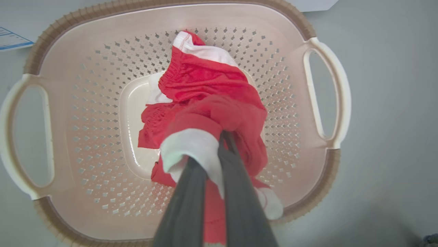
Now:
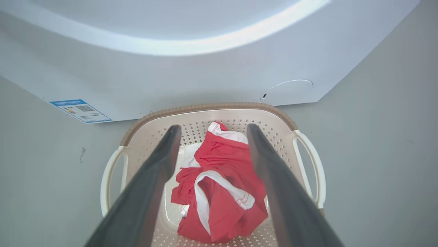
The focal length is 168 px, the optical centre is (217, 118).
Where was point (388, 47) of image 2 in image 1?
out of view
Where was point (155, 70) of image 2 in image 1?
out of view
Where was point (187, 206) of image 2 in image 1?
[158, 149]
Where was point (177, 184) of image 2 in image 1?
[143, 124]
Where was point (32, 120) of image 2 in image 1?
out of view
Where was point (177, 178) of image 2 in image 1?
[142, 118]
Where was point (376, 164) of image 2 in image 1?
[382, 94]
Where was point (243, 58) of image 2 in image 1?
out of view
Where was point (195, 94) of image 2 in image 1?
out of view
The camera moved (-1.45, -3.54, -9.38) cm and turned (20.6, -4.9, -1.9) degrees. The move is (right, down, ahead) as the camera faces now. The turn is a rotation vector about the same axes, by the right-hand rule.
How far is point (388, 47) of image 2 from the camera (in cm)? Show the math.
Same point in image 1: out of view, so can't triangulate
Depth ≈ 56.9 cm
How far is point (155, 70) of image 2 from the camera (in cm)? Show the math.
Same point in image 1: out of view, so can't triangulate
Depth ≈ 26.8 cm
